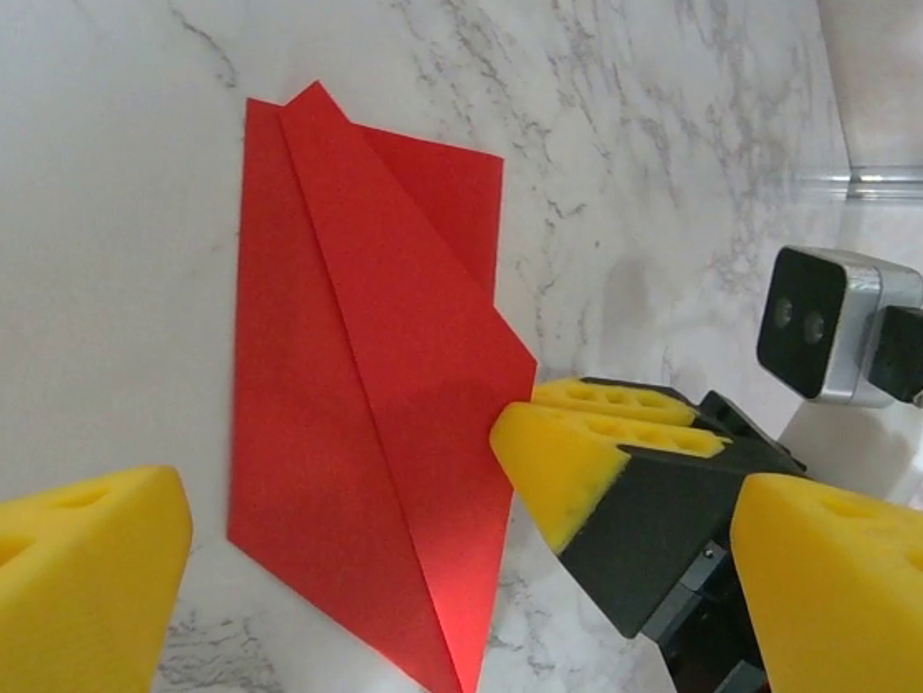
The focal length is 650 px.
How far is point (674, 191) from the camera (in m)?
0.331
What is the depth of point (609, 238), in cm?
28.2
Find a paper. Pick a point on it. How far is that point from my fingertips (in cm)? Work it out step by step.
Where the fingertips would meet: at (460, 505), depth ≈ 9.5 cm
Paper: at (381, 364), depth ≈ 17.7 cm
Ahead = object depth - fingertip depth = 17.7 - 9.5 = 8.2 cm
Right of the fingertips ≈ -2.1 cm
Down from the fingertips ≈ -1.3 cm
Distance = sqrt(ahead^2 + right^2 + down^2) = sqrt(8.2^2 + (-2.1)^2 + (-1.3)^2) = 8.6 cm
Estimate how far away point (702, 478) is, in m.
0.166
